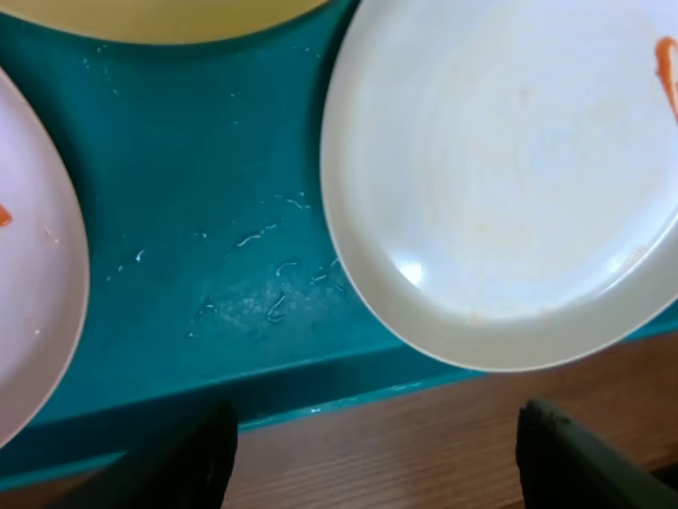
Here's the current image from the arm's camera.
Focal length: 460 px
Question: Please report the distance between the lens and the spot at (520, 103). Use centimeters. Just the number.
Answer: 16.7

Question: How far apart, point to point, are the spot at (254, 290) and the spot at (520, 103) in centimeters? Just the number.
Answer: 12.4

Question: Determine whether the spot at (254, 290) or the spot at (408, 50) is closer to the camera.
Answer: spot at (408, 50)

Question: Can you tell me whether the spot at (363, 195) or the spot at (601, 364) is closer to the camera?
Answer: spot at (363, 195)

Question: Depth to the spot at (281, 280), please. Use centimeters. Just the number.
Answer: 18.1

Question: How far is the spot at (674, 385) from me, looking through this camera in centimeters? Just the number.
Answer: 25.4

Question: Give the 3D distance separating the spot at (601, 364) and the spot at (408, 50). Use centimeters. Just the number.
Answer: 19.4

